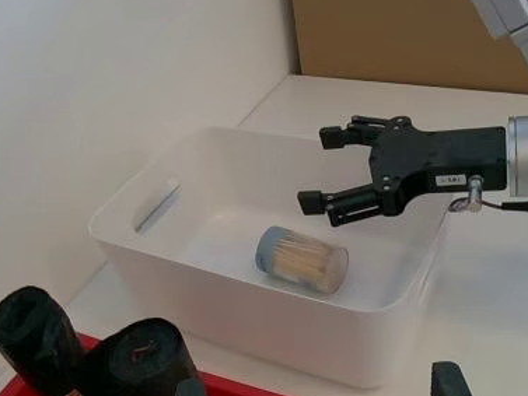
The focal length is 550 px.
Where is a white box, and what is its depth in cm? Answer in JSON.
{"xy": [179, 230], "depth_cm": 61.4}
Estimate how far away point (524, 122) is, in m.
0.380
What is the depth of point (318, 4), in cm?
85.3
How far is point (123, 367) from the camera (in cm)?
31.0
